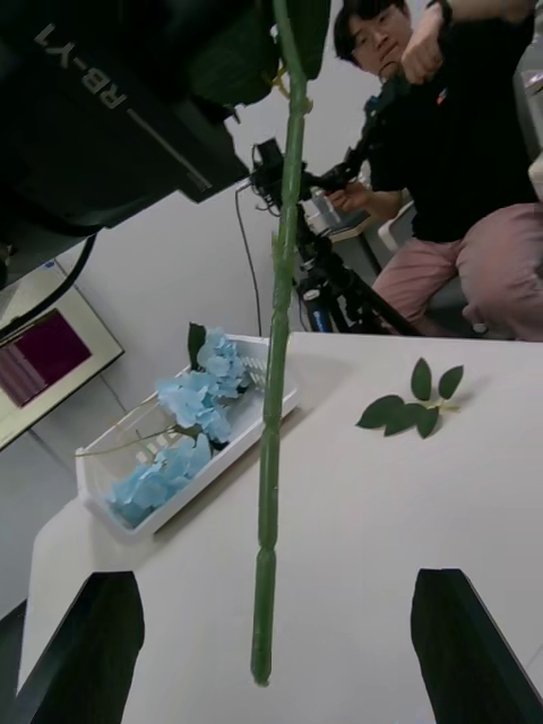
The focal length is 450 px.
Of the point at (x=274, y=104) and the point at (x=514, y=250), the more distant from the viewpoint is the point at (x=274, y=104).
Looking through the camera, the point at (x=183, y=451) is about 65 centimeters away.
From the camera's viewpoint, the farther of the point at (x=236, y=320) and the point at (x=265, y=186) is the point at (x=236, y=320).
